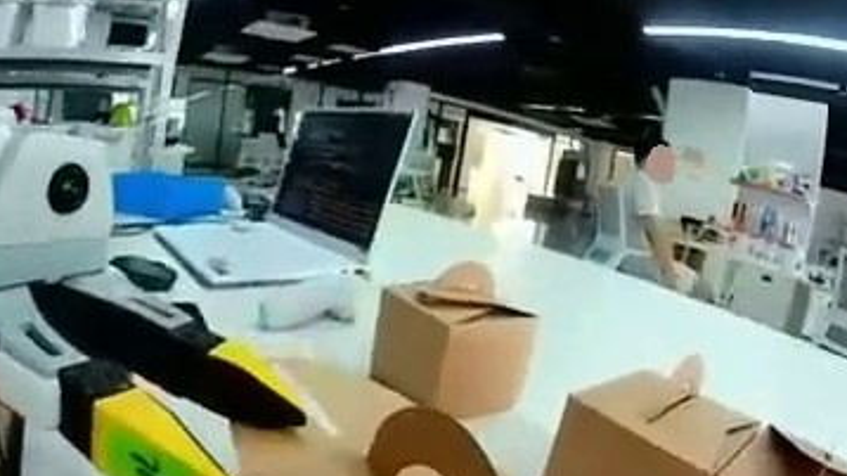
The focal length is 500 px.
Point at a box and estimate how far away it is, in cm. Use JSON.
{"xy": [453, 349], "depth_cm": 34.9}
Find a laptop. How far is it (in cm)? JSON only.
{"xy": [322, 221], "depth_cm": 82.8}
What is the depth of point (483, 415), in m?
0.392
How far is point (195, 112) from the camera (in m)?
5.432
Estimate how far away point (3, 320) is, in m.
0.149
